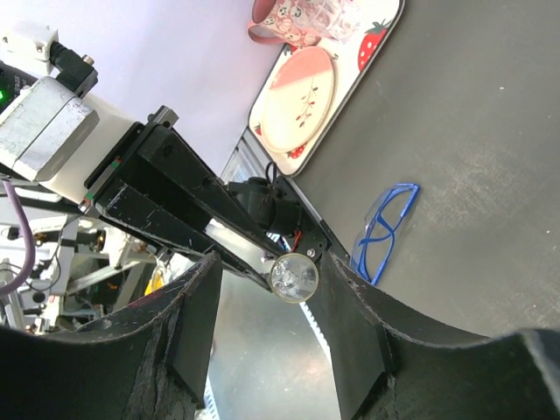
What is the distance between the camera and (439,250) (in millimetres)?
410

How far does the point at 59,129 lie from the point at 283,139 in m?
0.551

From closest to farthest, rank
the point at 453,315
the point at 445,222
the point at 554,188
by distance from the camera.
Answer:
the point at 554,188, the point at 453,315, the point at 445,222

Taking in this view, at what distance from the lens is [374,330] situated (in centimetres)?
7.2

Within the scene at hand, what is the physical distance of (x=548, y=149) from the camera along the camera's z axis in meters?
0.340

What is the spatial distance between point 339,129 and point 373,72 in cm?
10.3

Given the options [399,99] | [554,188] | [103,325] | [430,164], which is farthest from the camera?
[399,99]

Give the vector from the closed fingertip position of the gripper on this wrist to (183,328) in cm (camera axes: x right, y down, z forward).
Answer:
(-2.1, 0.9, -6.3)

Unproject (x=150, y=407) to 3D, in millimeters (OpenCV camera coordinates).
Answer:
(-26, 39, 67)

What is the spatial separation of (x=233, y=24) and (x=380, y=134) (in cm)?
38.4

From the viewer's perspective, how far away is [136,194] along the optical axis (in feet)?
0.641

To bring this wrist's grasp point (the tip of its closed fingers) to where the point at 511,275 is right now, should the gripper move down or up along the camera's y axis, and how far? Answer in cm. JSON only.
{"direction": "down", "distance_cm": 4.4}

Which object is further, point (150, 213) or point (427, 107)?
point (427, 107)

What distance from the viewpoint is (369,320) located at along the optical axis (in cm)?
7.8

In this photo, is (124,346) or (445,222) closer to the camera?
(124,346)

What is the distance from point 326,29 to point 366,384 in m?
0.626

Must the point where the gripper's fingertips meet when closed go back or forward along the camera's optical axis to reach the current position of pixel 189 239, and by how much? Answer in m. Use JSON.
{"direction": "forward", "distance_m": 0.067}

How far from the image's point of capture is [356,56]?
56.6 cm

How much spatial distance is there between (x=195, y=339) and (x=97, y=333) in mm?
38

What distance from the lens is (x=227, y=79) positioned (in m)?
0.738

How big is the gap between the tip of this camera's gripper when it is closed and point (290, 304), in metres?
0.473

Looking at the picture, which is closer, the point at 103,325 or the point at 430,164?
the point at 103,325

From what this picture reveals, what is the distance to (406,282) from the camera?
0.437 meters

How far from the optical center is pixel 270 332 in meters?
0.630

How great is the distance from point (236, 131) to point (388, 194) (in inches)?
18.41

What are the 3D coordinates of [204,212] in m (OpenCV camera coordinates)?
(-0.054, -0.001, 0.244)

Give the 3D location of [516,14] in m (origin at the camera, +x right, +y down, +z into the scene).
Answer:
(0.269, -0.225, 0.385)
